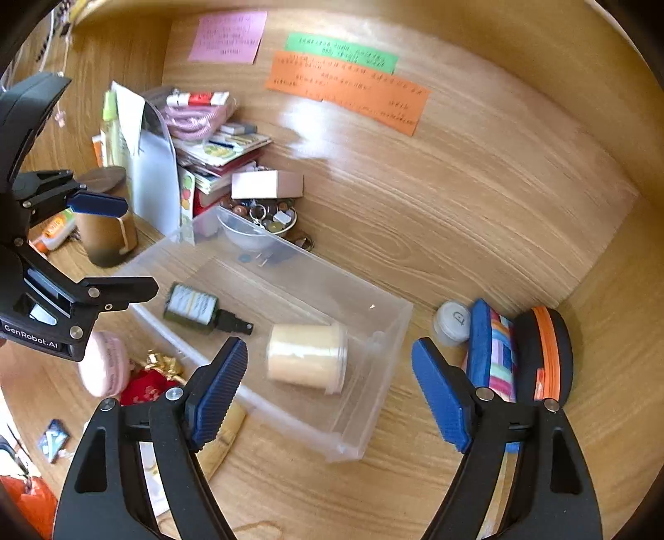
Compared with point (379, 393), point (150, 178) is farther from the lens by 0.109 m.
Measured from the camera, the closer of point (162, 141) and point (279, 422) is point (279, 422).
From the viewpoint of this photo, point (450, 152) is 0.247 m away.
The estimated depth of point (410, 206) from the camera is 0.307 m.
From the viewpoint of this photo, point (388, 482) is 0.185 m away.
